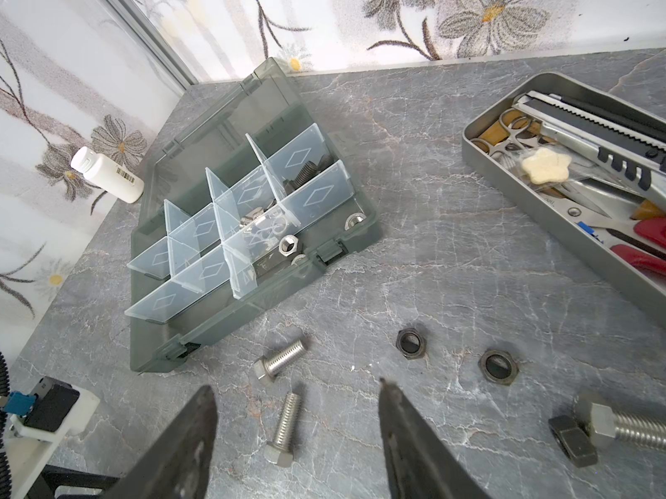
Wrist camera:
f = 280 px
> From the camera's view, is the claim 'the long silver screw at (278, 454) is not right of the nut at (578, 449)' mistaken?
no
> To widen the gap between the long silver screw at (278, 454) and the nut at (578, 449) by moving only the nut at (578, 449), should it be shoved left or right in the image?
right
